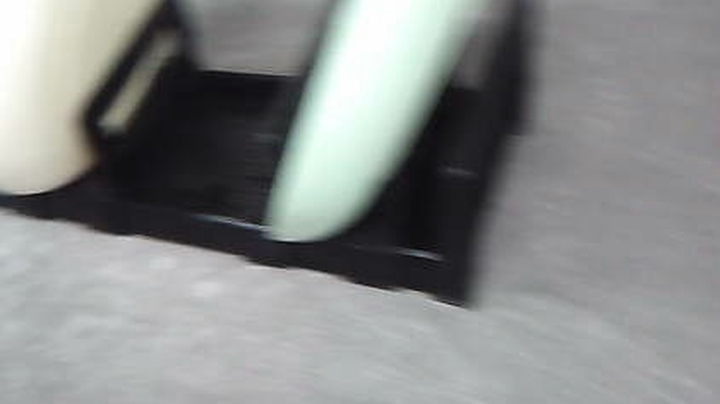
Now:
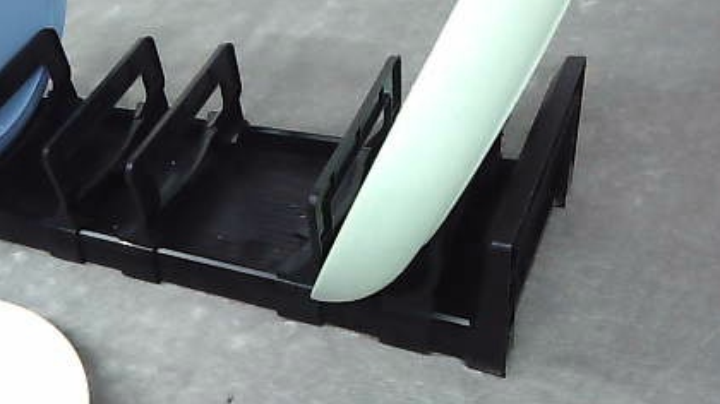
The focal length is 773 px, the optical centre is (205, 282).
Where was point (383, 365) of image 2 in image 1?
[351, 304]
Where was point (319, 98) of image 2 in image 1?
[278, 38]
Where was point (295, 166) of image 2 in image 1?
[254, 109]
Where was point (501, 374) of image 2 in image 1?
[468, 305]
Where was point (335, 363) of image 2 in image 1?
[303, 305]
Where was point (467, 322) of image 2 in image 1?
[434, 256]
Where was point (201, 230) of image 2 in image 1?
[161, 178]
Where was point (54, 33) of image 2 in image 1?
out of view
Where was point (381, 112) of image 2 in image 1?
hidden
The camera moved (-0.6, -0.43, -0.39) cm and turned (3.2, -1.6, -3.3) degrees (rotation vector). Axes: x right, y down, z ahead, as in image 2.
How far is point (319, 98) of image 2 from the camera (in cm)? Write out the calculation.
Match in image 1: (278, 38)
Lens distortion: small
Without the rotation = (278, 38) rotated by (-3.2, 1.6, 3.3) degrees = (311, 89)
Parallax in y = 89 - 98 = -9 px, too small to triangulate
Depth by eye ≈ 48.5 cm
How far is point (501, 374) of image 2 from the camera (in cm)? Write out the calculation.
Match in image 1: (468, 305)
Lens distortion: small
Without the rotation = (468, 305) rotated by (-3.2, 1.6, 3.3) degrees = (490, 365)
Parallax in x = 490 - 501 = -11 px
Pixels from centre = 490 - 205 = 285 px
Depth = (focal length · move right - pixels from centre · move ahead) / parallax = (773 · (-0.6) - 285 · (-0.39)) / (-11) = (-463.8 - (-111.15)) / (-11) = -352.65 / (-11) = 32.1 cm
